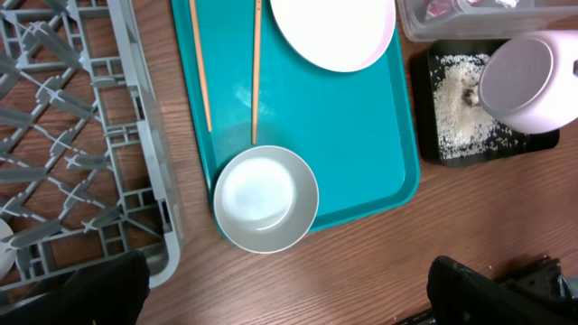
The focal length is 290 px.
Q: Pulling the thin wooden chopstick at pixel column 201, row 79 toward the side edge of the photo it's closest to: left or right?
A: Left.
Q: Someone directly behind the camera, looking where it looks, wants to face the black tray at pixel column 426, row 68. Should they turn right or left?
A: Right.
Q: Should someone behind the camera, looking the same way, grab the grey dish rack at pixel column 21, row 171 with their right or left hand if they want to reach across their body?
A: Right.
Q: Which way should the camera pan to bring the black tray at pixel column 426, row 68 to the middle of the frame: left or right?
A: Right.
